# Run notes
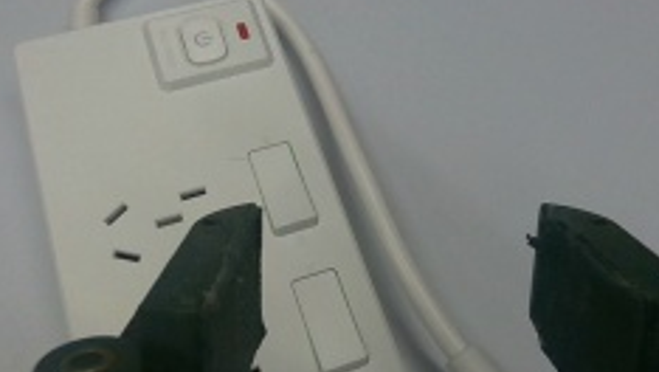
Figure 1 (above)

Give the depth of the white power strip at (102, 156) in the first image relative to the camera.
Around 7.6 in.
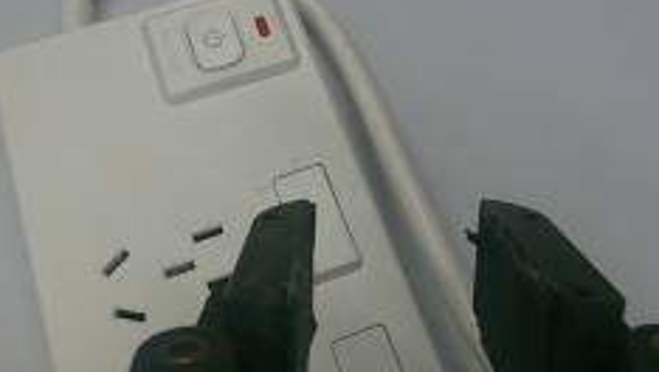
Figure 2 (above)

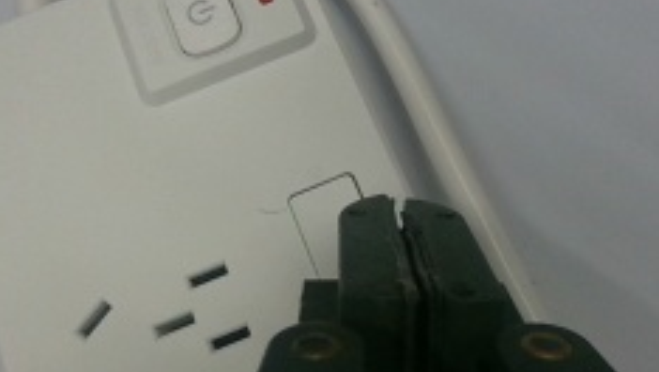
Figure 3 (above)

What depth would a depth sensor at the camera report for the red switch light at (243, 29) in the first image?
Around 8.4 in.
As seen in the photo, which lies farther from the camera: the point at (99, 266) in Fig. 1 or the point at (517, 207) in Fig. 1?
The point at (517, 207) in Fig. 1.
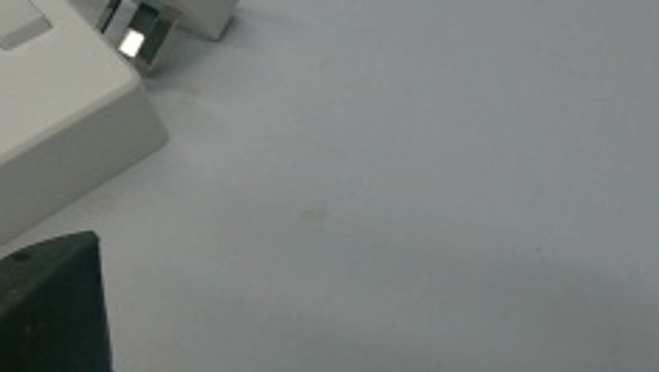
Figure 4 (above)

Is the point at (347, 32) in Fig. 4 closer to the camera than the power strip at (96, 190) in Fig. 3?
No.
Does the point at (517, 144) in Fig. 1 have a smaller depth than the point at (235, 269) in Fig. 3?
No.
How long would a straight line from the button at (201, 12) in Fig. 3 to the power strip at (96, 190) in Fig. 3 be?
Around 1.7 in.
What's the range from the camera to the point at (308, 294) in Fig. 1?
Around 7.0 in.
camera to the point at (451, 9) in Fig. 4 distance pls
Around 8.1 in.
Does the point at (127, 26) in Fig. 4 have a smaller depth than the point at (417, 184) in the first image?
Yes.
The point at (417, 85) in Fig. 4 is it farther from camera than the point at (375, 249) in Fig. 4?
Yes.
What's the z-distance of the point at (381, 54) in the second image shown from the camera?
Around 7.9 in.
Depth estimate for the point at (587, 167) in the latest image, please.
Around 6.5 in.
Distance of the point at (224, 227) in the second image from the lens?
Around 6.1 in.
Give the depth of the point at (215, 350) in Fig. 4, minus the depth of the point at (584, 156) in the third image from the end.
-1.9 in.
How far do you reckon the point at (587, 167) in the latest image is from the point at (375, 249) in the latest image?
Around 2.5 in.
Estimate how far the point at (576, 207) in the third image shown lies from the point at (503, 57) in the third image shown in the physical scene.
Around 1.6 in.
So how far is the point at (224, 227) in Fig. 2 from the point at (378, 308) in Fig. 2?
Around 1.7 in.
